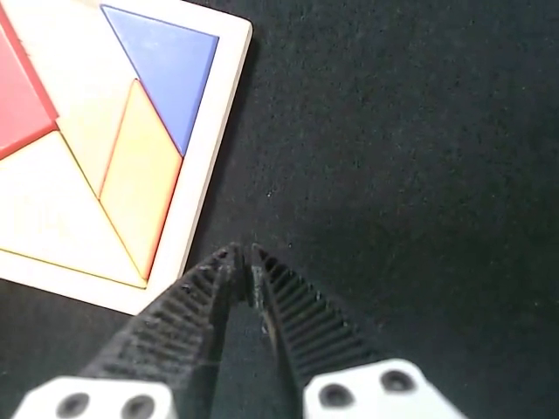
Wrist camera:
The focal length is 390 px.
**Question:** i need the depth for the spot at pixel (x=319, y=308)
Use a full sentence.
**Answer:** The range from the camera to the spot at pixel (x=319, y=308) is 4.0 in.

**Question:** Check whether the distance from the camera to the spot at pixel (x=58, y=142) is below 4 in. Yes or no?
**Answer:** No.

**Question:** Tell me the distance from the viewpoint to the tray located at (x=198, y=167). Use a full sentence.
**Answer:** The image puts the tray located at (x=198, y=167) at a depth of 6.1 in.

**Question:** What distance is there between the tray located at (x=198, y=167) and the spot at pixel (x=58, y=142)? Use a full sentence.
**Answer:** The distance of the tray located at (x=198, y=167) from the spot at pixel (x=58, y=142) is about 2.2 in.

**Question:** So how far away from us is the spot at pixel (x=300, y=36) in this picture? Use a full sentence.
**Answer:** Along the camera's viewing axis, the spot at pixel (x=300, y=36) is 6.3 in out.

**Question:** How far does the camera sit from the spot at pixel (x=440, y=131)? Use a full sentence.
**Answer:** The spot at pixel (x=440, y=131) lies at roughly 6.3 in from the camera.

**Question:** Please report the distance between the lens and the spot at pixel (x=102, y=315). Use a full sentence.
**Answer:** The camera sees the spot at pixel (x=102, y=315) at a depth of 6.1 in.

